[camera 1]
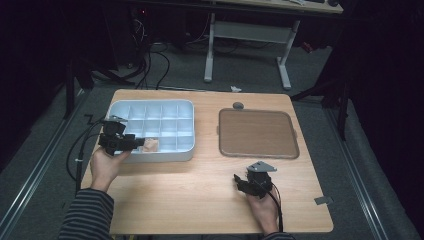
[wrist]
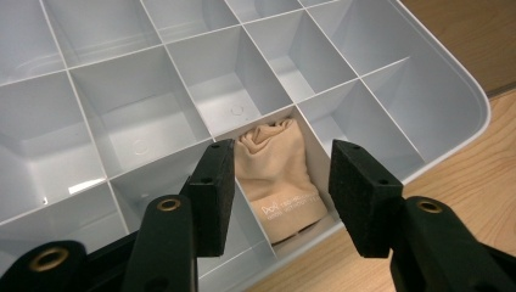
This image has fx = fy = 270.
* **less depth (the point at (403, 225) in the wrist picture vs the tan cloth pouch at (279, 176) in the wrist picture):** point at (403, 225) in the wrist picture
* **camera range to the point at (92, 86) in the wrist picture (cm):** 18.2
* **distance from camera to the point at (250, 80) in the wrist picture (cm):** 22.8
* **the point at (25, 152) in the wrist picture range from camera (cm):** 18.8
